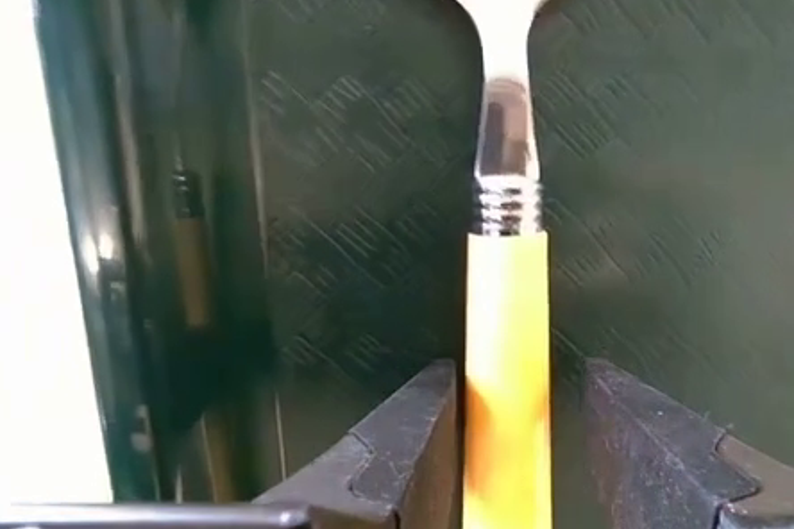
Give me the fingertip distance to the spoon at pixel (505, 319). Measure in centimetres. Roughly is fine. Around 2 cm
